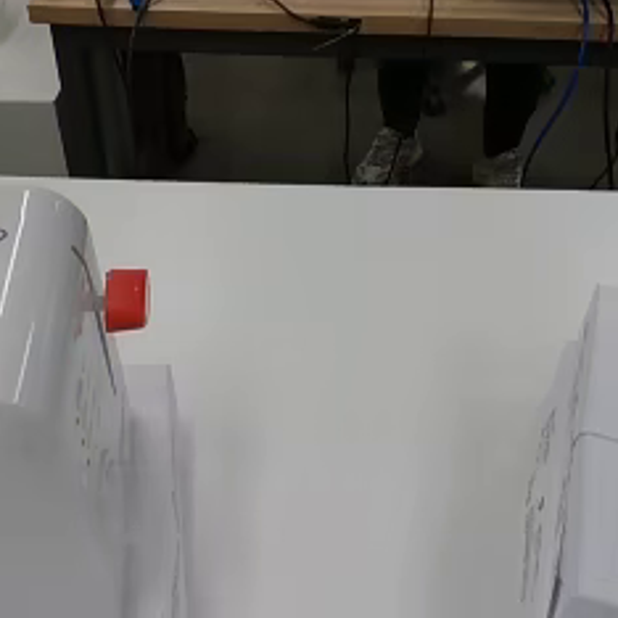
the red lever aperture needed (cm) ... 2.0
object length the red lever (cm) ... 2.8
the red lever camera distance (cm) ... 37.2
